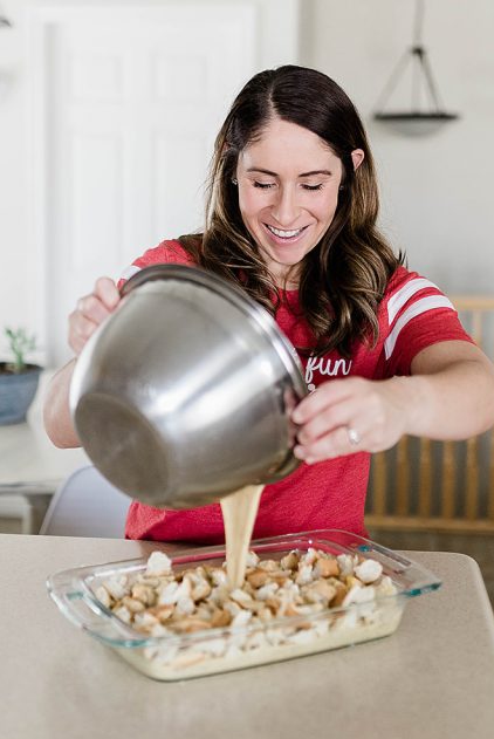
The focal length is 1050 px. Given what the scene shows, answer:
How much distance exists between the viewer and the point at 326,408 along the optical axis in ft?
3.07

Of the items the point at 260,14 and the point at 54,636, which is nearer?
the point at 54,636

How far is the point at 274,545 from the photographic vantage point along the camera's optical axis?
120 centimetres

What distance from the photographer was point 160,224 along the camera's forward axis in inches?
157

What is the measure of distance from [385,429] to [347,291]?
0.46m

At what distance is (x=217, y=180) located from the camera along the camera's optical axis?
1.49 metres

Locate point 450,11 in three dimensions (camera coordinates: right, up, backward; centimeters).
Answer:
(101, 179, -518)

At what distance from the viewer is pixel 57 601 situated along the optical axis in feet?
3.35

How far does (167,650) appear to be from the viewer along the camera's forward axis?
3.06 ft

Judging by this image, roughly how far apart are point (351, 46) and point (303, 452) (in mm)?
4642

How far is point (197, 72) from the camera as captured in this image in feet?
12.6

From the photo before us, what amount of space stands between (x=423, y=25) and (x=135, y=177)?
2.07 meters

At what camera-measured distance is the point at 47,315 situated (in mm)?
3995

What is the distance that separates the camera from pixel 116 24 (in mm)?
3821

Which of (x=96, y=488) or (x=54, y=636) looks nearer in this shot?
(x=54, y=636)

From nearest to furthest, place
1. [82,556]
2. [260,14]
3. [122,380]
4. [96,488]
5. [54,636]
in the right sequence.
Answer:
[122,380]
[54,636]
[82,556]
[96,488]
[260,14]

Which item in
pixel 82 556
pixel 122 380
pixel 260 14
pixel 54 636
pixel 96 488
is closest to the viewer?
pixel 122 380

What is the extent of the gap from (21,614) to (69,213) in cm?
304

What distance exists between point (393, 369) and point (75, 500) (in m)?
0.78

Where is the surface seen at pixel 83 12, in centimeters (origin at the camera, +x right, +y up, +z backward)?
(-59, 130, -377)

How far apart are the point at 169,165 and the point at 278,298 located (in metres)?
2.57

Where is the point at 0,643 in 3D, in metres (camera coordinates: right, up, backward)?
(-0.24, -0.27, -1.04)

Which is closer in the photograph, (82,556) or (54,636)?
(54,636)
